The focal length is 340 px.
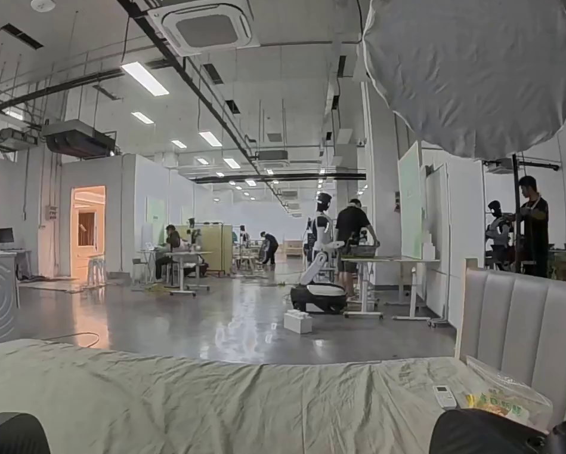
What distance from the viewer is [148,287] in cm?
609.6

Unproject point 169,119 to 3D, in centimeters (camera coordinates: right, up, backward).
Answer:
(-284.0, 279.6, -805.6)

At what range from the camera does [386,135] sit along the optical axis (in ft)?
20.296

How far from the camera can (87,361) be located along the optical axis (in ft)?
3.487

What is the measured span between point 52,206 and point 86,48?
3.855 metres

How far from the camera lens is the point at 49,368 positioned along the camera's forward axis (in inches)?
36.91

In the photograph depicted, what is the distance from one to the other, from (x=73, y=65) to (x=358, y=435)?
847.3 cm

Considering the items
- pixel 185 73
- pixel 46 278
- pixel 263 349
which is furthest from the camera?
pixel 46 278

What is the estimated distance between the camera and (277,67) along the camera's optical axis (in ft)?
24.633

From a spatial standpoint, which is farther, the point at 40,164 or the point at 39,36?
the point at 40,164

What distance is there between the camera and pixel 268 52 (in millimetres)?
7036

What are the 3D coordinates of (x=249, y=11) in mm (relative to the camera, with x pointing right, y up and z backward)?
(-293, 2283, -3133)

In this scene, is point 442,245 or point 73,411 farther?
point 442,245

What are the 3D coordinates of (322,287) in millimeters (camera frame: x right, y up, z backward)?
(517, -774, -4318)

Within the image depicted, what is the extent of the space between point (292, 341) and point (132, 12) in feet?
13.197

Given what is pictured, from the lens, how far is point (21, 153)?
6.628 metres

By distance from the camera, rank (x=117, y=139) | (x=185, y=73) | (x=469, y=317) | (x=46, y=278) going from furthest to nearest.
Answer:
(x=117, y=139), (x=46, y=278), (x=185, y=73), (x=469, y=317)

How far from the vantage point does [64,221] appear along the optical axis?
279.20 inches

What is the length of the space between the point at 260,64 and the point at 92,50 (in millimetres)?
3851

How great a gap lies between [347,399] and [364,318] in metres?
3.243

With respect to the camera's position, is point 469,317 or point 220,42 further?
point 220,42

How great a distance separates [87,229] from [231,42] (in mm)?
5926

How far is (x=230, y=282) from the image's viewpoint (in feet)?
22.527
